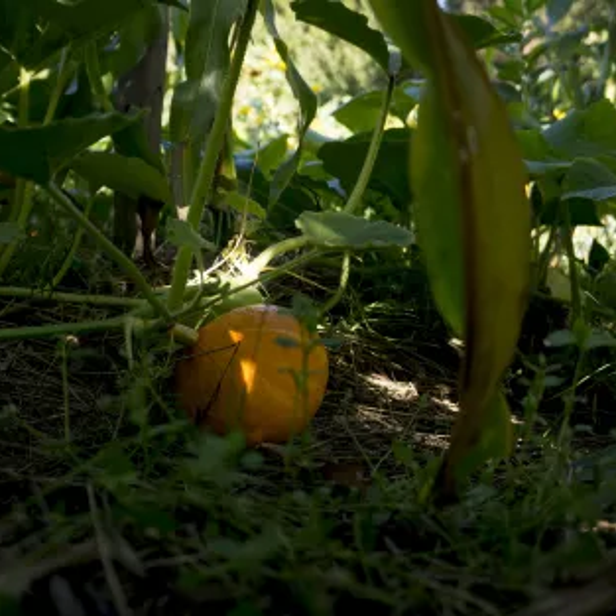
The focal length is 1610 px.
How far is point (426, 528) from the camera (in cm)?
154.8
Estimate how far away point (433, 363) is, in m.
2.430
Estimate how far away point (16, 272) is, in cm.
228.4
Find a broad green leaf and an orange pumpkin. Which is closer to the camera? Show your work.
Broad green leaf: pixel (8, 144), depth ~ 160.0 cm
Orange pumpkin: pixel (252, 374), depth ~ 198.6 cm
Comparison: 160.0 < 198.6
Closer to the camera: broad green leaf
